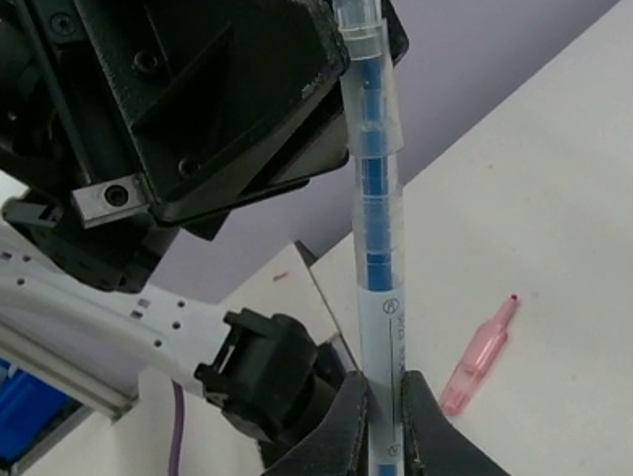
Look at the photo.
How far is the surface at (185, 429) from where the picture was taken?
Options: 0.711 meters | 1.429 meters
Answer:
0.711 meters
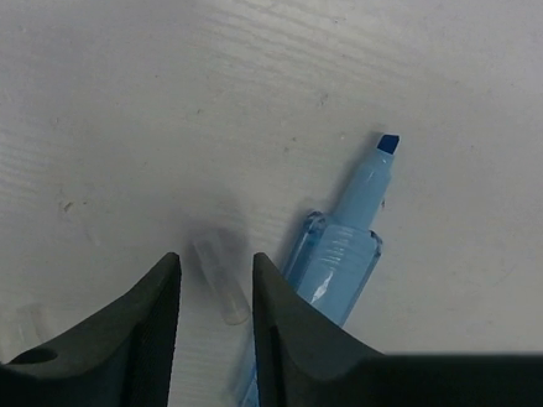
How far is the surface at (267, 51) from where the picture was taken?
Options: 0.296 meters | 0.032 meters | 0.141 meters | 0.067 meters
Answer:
0.141 meters
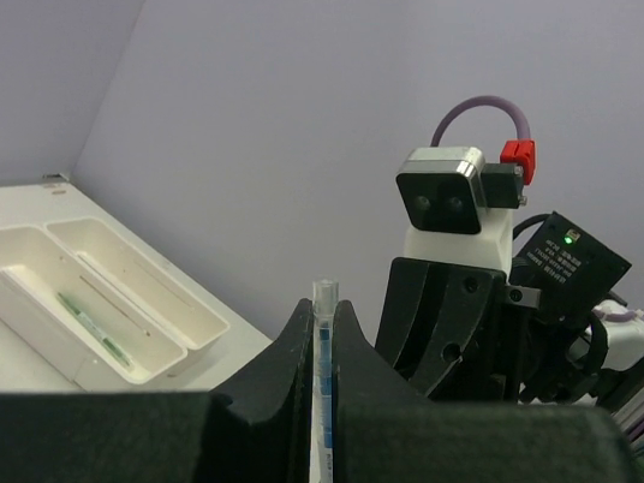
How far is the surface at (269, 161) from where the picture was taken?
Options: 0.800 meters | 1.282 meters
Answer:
0.800 meters
